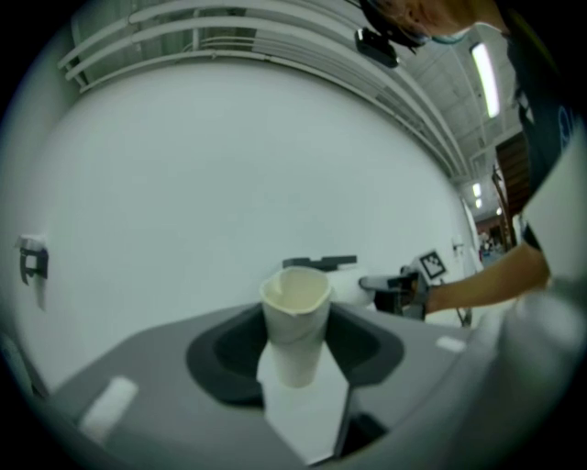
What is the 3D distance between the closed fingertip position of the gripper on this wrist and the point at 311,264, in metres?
0.17

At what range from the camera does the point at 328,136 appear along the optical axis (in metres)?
0.57

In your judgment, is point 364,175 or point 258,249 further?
point 364,175

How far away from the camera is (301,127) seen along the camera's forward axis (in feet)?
1.71

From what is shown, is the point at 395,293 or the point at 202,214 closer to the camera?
the point at 395,293

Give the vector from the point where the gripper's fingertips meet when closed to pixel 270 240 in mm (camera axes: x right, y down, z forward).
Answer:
(-72, -40, 238)

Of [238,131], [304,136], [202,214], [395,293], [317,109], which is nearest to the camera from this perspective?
[395,293]

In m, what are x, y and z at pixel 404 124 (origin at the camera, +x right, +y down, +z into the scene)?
(1.403, -1.414, 1.200)

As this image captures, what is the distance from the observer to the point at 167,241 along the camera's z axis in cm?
25.8

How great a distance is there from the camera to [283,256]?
34.9cm

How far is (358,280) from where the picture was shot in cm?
27.8

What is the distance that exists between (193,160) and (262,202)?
252mm

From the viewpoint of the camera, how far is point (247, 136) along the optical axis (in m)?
0.41

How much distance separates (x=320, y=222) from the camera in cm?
41.5

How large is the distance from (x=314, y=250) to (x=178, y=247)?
1.135 feet

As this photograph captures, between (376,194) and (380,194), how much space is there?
0.03 metres

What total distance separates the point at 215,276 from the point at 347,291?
289 millimetres

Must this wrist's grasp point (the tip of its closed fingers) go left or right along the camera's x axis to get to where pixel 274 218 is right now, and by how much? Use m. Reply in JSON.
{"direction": "left", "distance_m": 0.063}

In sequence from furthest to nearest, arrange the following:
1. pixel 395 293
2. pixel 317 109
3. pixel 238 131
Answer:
1. pixel 317 109
2. pixel 238 131
3. pixel 395 293

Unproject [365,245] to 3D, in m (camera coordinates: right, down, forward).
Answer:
(0.249, 0.038, 0.458)

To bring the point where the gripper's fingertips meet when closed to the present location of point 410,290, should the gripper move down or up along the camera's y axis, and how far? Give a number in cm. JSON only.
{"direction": "down", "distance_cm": 6.0}

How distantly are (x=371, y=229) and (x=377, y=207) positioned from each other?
0.13m

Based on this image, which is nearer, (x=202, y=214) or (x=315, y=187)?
(x=202, y=214)

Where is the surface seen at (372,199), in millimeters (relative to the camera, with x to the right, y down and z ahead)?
(336, -152, 544)

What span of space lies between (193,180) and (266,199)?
21.4 cm

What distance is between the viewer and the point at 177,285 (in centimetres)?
24.5

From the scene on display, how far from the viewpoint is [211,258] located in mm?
288
